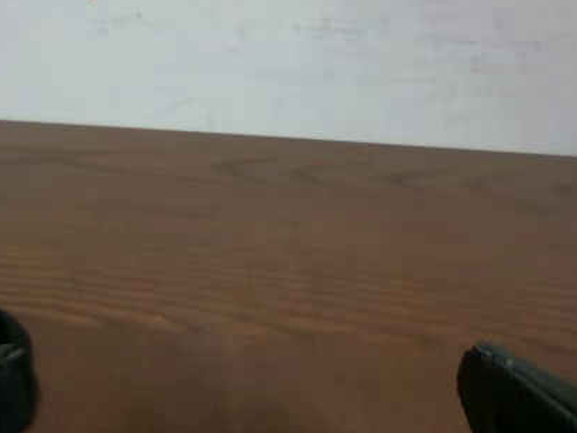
Q1. distance from camera to the spot at pixel (366, 378)?
A) 58.4 centimeters
B) 113.0 centimeters
C) 15.6 centimeters
D) 30.2 centimeters
A1. D

Q2. What is the distance between the camera and the spot at pixel (247, 168)?
A) 114.1 centimeters
B) 53.2 centimeters
C) 24.8 centimeters
A2. B

Q3. Give me the range from the camera to the spot at pixel (508, 21).
A) 25.8 centimeters
B) 12.1 centimeters
C) 54.7 centimeters
A3. C

Q4. Please tell me the depth of the spot at pixel (243, 272) as seen from the camera.
A) 79.0 centimeters
B) 8.5 centimeters
C) 17.8 centimeters
D) 37.5 centimeters
A4. D

